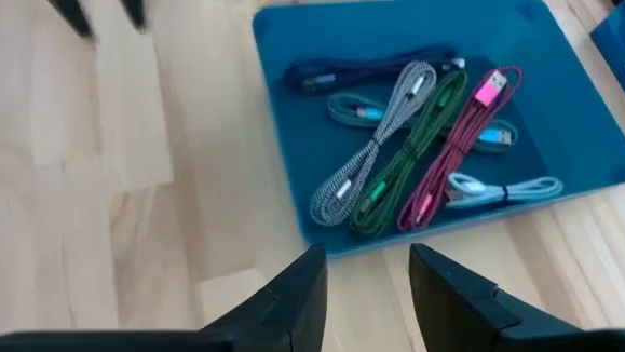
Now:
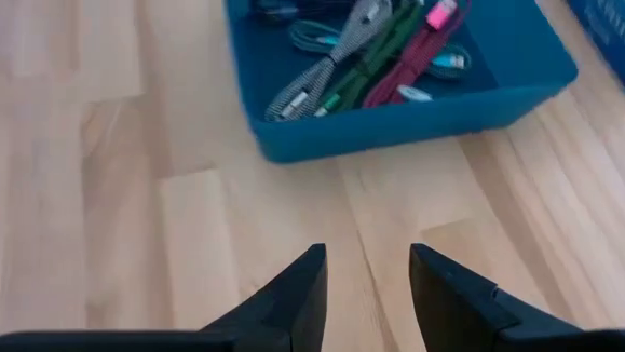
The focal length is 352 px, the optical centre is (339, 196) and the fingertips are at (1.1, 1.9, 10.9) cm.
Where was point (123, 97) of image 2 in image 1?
[155, 185]
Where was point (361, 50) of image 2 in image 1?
[405, 127]
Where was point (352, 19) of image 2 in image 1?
[396, 95]
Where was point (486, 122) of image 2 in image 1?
[535, 206]
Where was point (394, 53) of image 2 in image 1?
[440, 131]
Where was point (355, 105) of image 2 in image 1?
[402, 193]
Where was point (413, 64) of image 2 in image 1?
[461, 144]
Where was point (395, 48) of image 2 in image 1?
[441, 125]
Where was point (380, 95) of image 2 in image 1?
[429, 183]
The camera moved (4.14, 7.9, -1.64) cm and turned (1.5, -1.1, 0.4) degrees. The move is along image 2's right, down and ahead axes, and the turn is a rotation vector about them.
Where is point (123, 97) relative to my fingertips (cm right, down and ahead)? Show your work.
In image 1: (155, 185)
Lens distortion: small
Without the rotation = (155, 185) rotated by (-1.5, 1.1, -0.4) degrees = (164, 196)
Shift in y = 196 − 97 = 99 px
Pixels from centre = 196 − 196 = 0 px
Depth = (focal length × move down − pixels from centre × move ahead) ÷ shift = (352 × 7.9 − 0 × (-1.64)) ÷ 99 = (2780.8 − 0) ÷ 99 = 2780.8 ÷ 99 = 28.1 cm
Right of the camera ≈ -17.4 cm
Down from the camera ≈ -8.0 cm
Offset = (right, down, depth) − fingertips = (-17.4, -8.0, 28.1) − (1.1, 1.9, 10.9) = (-18.5, -9.9, 17.2) cm
Is that point where the fingertips would close? no
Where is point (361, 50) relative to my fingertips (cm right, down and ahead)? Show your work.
In image 1: (405, 127)
Lens distortion: small
Without the rotation = (405, 127) rotated by (-1.5, 1.1, -0.4) degrees = (411, 136)
Shift in y = 136 − 50 = 86 px
Pixels from centre = 136 − 196 = -60 px
Depth = (focal length × move down − pixels from centre × move ahead) ÷ shift = (352 × 7.9 − (-60) × (-1.64)) ÷ 86 = (2780.8 − 98.4) ÷ 86 = 2682.4 ÷ 86 = 31.2 cm
Right of the camera ≈ 1.9 cm
Down from the camera ≈ -13.1 cm
Offset = (right, down, depth) − fingertips = (1.9, -13.1, 31.2) − (1.1, 1.9, 10.9) = (0.8, -15.0, 20.3) cm
Is that point where the fingertips would close? no
